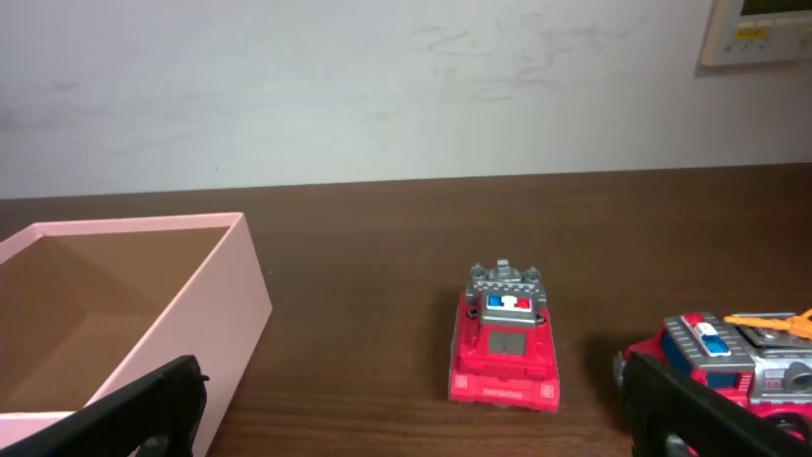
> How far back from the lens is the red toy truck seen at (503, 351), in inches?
9.7 inches
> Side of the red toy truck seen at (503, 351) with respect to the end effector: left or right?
right
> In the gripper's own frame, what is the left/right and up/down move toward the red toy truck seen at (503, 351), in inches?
right by 2.4 inches, down by 3.9 inches
